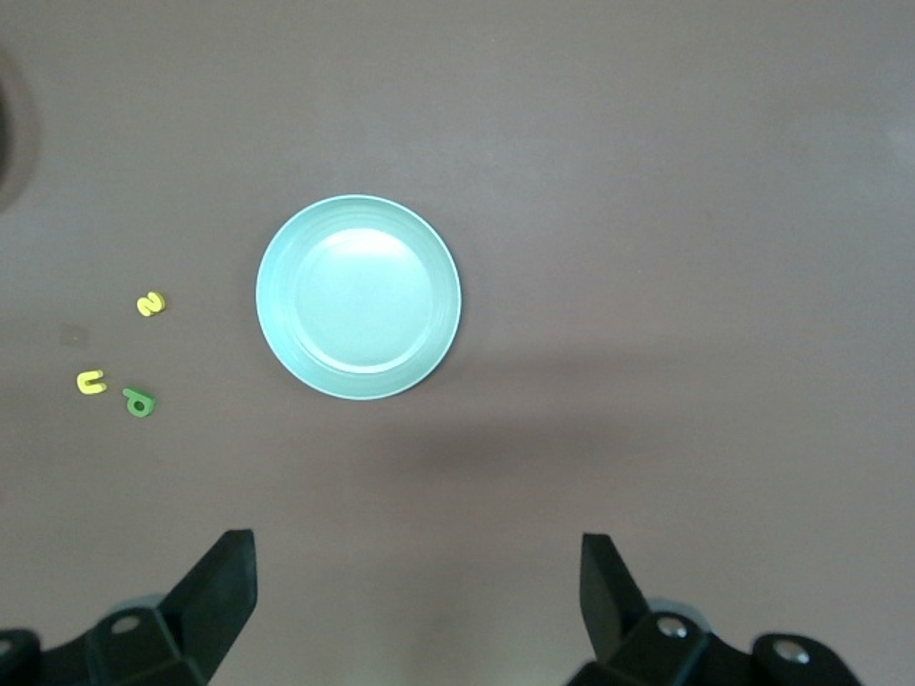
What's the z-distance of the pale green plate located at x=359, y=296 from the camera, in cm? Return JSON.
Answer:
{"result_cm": 55.6}
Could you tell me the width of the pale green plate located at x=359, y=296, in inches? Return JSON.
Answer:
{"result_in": 7.9}
